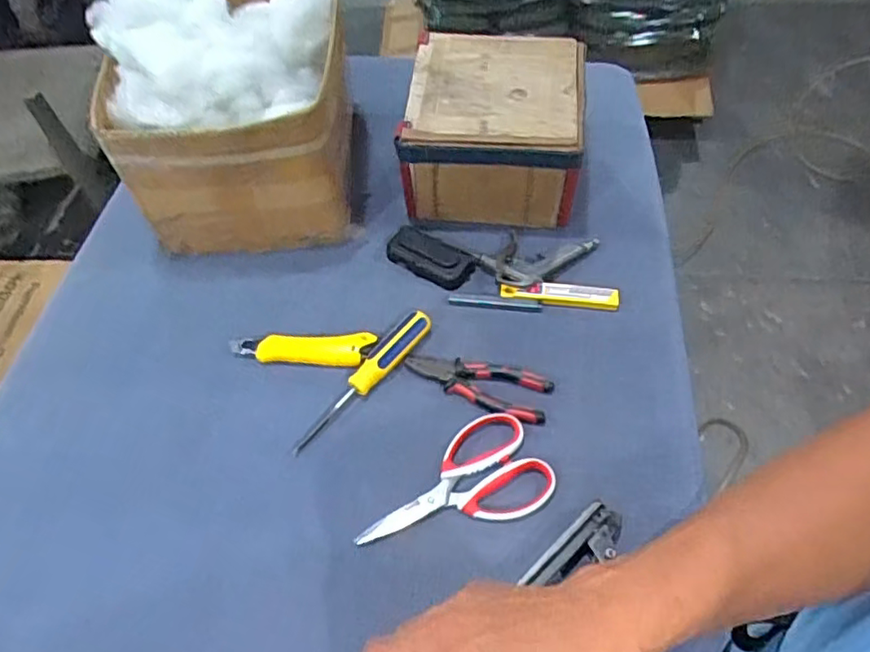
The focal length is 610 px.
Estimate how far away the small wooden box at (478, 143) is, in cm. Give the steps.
Opposite edges: (489, 36), (489, 225)
Physical size across the view ≈ 24.1 cm
Apparent size = 225 − 36 = 189 px
Distance from the camera = focal length × physical size ÷ apparent size = 610 × 24.1 ÷ 189 = 77.8 cm
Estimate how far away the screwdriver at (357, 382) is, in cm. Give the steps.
Opposite edges: (428, 315), (293, 450)
Physical size across the view ≈ 20.1 cm
Apparent size = √((428 − 293)² + (450 − 315)²) = 191 px
Distance from the camera = focal length × physical size ÷ apparent size = 610 × 20.1 ÷ 191 = 64.2 cm
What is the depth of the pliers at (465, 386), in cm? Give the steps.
Opposite edges: (405, 366), (541, 411)
Physical size across the view ≈ 15.1 cm
Apparent size = √((541 − 405)² + (411 − 366)²) = 143 px
Distance from the camera = focal length × physical size ÷ apparent size = 610 × 15.1 ÷ 143 = 64.4 cm
